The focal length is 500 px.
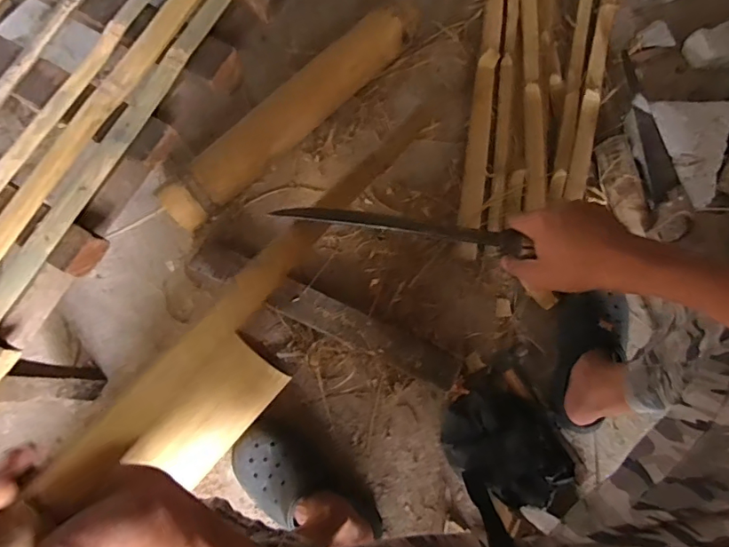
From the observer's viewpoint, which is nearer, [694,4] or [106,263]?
[106,263]

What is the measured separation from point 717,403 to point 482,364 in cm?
40.3

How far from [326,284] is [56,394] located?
44.8 cm

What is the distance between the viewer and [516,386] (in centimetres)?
83.9

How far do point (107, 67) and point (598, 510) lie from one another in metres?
0.80

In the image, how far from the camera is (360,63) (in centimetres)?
93.2

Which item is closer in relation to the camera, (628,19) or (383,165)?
(383,165)

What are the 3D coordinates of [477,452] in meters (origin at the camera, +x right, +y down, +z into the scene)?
(0.178, 0.282, 0.772)

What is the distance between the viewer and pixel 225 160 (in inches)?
35.50

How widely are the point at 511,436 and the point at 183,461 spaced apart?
0.49 metres

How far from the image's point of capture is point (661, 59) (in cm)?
98.2

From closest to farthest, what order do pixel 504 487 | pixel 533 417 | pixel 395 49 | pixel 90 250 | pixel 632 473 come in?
pixel 632 473 < pixel 90 250 < pixel 504 487 < pixel 533 417 < pixel 395 49

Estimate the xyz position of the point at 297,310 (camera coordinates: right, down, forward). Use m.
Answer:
(-0.117, 0.065, 0.887)

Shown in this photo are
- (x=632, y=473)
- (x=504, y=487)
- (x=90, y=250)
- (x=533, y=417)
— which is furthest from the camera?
(x=533, y=417)

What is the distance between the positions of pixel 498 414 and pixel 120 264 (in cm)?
74.1

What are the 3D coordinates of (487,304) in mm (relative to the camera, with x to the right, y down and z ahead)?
(222, 56, 883)

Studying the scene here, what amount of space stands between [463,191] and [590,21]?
1.506 ft

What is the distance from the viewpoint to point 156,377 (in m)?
0.37

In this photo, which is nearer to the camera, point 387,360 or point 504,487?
point 504,487

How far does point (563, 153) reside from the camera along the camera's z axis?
0.92 m

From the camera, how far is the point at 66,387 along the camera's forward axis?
2.666 ft

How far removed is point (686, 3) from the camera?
3.724 ft

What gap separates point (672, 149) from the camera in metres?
0.86
